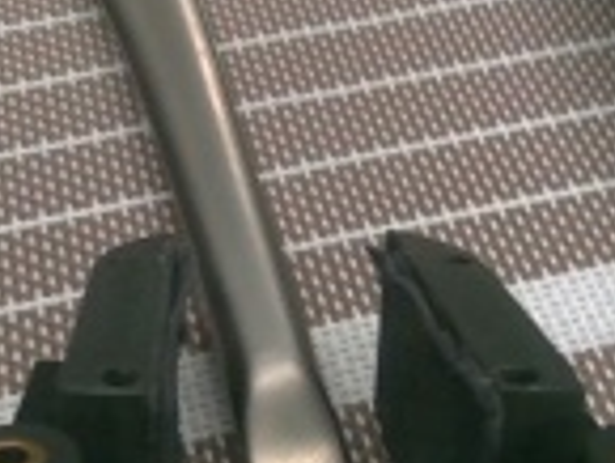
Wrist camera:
<question>please estimate depth for the metal utensil at pixel (192, 108)
(in centimetres)</question>
<answer>The camera is 13.0 centimeters from the metal utensil at pixel (192, 108).</answer>
<question>From this vantage point, how far off is the point at (137, 112)? (in centimetres)</question>
<answer>I'd estimate 13.4 centimeters.</answer>
<question>Give me the range from the camera to the point at (366, 426). (in centimetres)</question>
<answer>Roughly 10.4 centimeters from the viewpoint.</answer>
<question>Find the distance between the point at (485, 53) and the camera. (in centimetres)</question>
<answer>Roughly 14.6 centimeters.</answer>
<question>Work out which of the point at (345, 133) and the point at (422, 452) is closer to the camera.</question>
<answer>The point at (422, 452), I think.</answer>
<question>Give the depth of the point at (129, 282) relative to the camera. (in centimetres)</question>
<answer>It's roughly 8.7 centimeters from the lens.</answer>
<question>i need the depth for the point at (413, 278)
(in centimetres)</question>
<answer>Depth: 8.9 centimeters.</answer>
